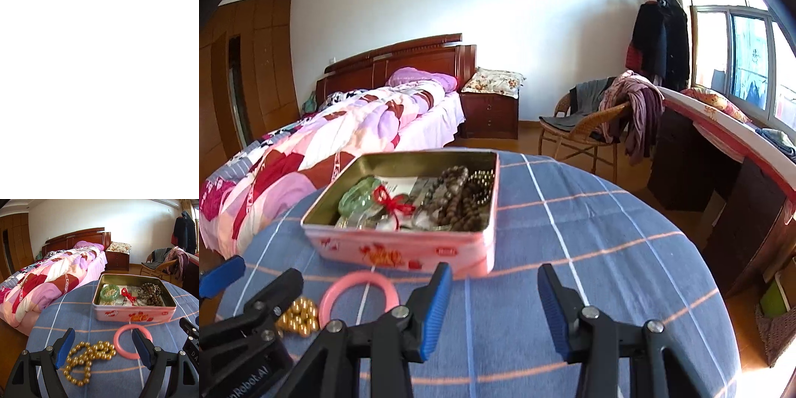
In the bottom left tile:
What distance separates the pink tin box at pixel (x=134, y=317) from the camera? Answer: about 0.190 m
how far away is pixel (x=160, y=317) from the camera in this shot Answer: about 0.178 m
What's the 3D distance the pink tin box at pixel (x=134, y=317) to pixel (x=77, y=245)? Answer: about 2.130 m
